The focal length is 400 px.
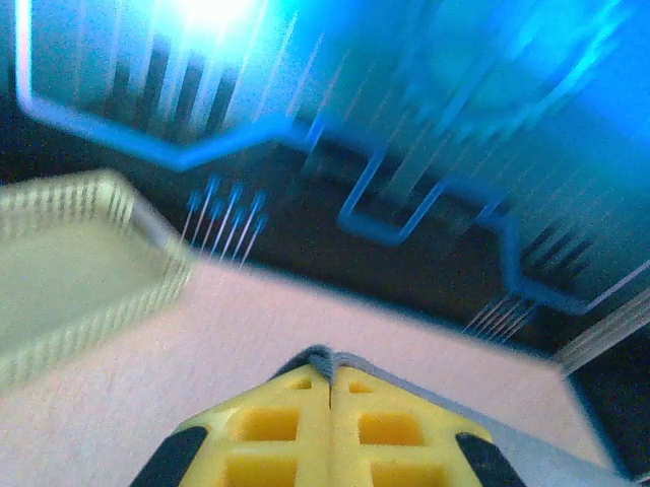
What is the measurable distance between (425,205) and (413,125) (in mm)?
142

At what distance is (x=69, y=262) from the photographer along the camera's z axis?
0.546m

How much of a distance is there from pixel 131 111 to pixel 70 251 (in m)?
0.217

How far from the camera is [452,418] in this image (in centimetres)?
6.6

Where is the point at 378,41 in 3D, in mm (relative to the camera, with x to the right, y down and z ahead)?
(66, -251, 488)

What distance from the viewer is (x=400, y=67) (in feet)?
1.672

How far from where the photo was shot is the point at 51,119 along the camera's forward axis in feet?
1.745

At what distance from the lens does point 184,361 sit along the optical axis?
519 mm

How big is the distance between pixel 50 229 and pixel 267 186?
0.314 meters

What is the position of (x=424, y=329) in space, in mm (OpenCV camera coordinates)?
(199, 173, 794)

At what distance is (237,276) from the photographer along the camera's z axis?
671mm

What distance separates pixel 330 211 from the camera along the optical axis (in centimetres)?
64.8

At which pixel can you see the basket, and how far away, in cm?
(71, 273), 53.4 cm

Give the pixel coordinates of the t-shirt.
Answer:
(326,356)

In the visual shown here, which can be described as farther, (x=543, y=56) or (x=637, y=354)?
(x=637, y=354)

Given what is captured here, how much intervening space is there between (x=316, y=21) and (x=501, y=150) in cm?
32.6

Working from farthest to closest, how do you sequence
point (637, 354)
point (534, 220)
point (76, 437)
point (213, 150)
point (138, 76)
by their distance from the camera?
point (637, 354) > point (534, 220) > point (213, 150) > point (138, 76) > point (76, 437)

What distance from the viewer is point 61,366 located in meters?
0.448

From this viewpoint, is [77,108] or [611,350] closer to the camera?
[77,108]
